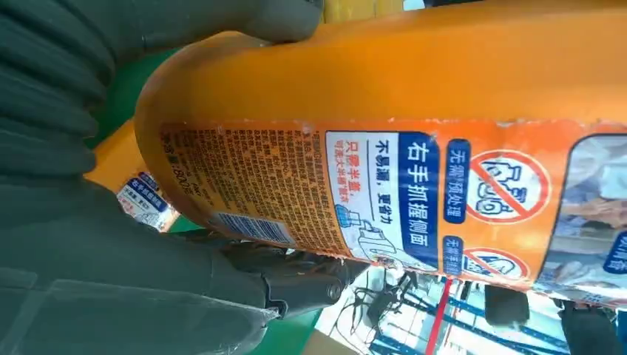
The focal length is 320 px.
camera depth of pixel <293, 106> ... 9.3 cm
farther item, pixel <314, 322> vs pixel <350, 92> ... pixel <314, 322>
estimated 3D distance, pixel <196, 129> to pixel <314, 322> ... 68.2 cm
